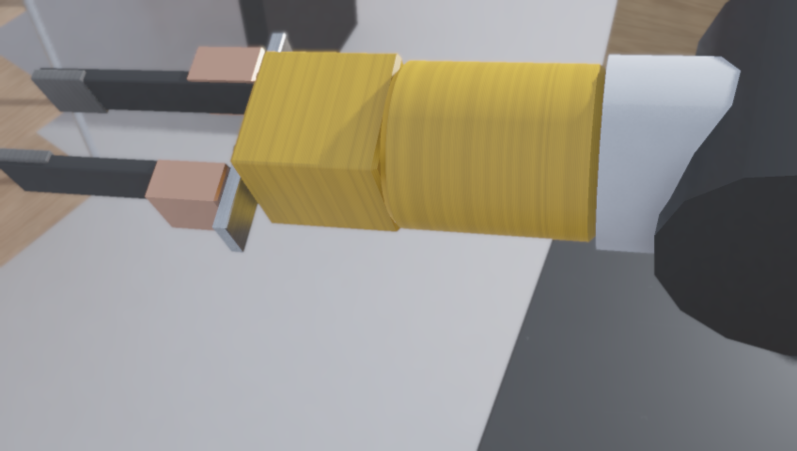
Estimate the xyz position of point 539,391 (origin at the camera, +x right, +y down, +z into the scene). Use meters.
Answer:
(0.101, 0.119, 0.627)

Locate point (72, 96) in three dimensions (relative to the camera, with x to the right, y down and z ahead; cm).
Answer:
(-14.2, -5.7, 38.2)

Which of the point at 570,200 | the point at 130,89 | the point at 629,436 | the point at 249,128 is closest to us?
the point at 570,200

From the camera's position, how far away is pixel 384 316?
5.627 feet

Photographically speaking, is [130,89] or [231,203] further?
[130,89]

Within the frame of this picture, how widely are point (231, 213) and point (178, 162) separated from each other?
33 mm

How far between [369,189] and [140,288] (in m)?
1.538

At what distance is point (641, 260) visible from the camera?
694 mm

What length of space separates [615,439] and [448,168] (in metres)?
0.371

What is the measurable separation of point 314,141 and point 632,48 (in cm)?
55.1

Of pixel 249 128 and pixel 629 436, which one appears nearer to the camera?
pixel 249 128

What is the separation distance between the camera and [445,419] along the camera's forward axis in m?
1.581

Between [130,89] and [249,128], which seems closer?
[249,128]

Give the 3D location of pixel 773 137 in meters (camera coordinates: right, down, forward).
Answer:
(0.109, -0.025, 0.253)

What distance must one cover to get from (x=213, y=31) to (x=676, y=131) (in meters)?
2.090

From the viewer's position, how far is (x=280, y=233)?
1.842m

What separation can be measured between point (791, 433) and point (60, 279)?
4.973ft

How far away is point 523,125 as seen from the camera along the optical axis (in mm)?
293

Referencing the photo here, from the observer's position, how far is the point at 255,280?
5.808 ft

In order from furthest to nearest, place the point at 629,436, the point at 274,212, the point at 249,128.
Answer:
the point at 629,436
the point at 274,212
the point at 249,128

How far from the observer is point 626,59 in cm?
30.2

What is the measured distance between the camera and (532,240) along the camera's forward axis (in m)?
1.822

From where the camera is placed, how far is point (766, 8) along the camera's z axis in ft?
0.966
